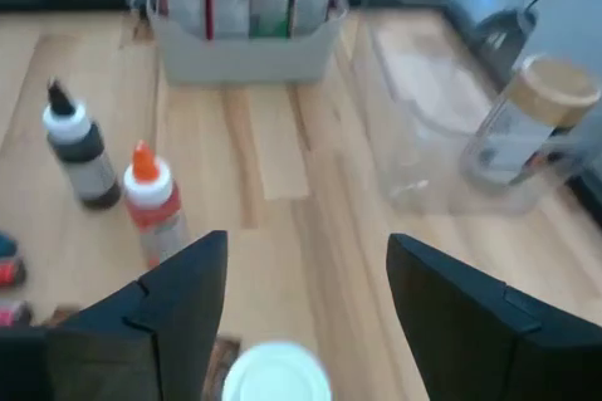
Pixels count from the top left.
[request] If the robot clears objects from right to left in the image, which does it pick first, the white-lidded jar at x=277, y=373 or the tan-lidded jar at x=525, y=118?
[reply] the tan-lidded jar
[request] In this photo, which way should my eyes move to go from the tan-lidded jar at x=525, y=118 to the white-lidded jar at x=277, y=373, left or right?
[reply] left
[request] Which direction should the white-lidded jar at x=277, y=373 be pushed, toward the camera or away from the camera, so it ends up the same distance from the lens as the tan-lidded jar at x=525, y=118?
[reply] away from the camera
